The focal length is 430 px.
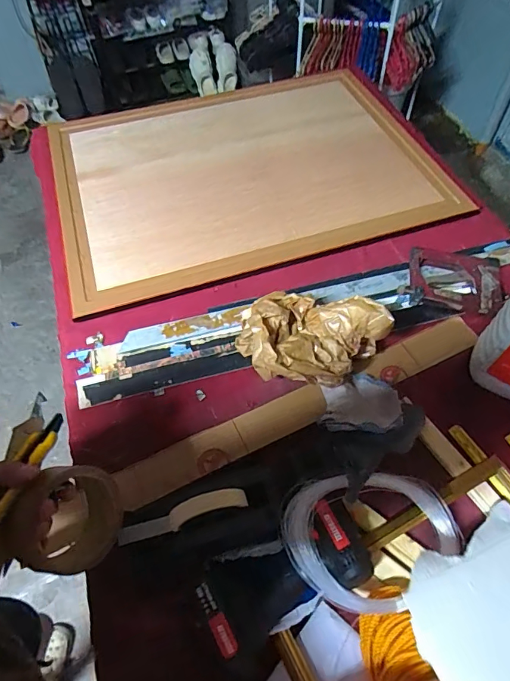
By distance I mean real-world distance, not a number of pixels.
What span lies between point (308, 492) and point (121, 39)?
8.565 ft

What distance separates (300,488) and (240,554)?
110 millimetres

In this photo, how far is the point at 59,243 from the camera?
872 mm

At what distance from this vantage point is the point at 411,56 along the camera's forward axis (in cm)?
191.6

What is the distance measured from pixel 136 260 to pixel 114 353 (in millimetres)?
209

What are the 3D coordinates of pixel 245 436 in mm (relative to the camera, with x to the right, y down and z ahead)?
(-14, 143, 643)

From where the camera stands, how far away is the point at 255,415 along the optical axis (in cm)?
65.9

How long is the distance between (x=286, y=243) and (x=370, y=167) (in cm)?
29.3

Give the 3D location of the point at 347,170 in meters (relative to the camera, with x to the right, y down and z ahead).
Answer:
(0.206, -0.377, 0.956)

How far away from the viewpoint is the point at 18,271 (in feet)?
6.165

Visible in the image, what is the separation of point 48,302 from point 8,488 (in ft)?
5.121

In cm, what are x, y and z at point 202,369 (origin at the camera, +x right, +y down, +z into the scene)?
(-8.7, 4.8, 72.1)

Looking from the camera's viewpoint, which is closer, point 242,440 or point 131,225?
point 242,440

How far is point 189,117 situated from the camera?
3.635 ft

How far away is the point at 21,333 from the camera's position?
1696 millimetres

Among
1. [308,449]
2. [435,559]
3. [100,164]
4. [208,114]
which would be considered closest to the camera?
[435,559]

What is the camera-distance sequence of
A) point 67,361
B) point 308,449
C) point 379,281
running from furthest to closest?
1. point 379,281
2. point 67,361
3. point 308,449

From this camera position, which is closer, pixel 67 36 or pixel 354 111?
pixel 354 111

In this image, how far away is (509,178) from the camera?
202.1 cm

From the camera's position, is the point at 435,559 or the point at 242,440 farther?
the point at 242,440

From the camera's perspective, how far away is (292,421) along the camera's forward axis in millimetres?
651

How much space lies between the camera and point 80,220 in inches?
36.01

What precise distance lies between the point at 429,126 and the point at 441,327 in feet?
6.707
